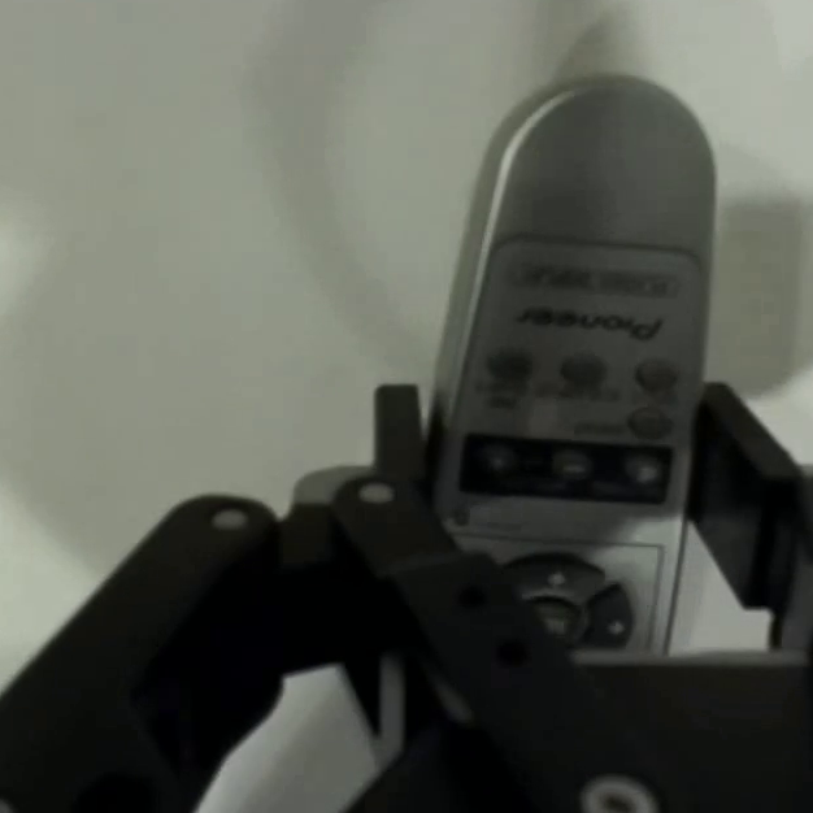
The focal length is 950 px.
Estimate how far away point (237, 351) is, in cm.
18.5
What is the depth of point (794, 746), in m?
0.09
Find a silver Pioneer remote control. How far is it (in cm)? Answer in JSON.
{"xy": [577, 311], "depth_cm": 14.4}
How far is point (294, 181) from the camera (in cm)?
17.9
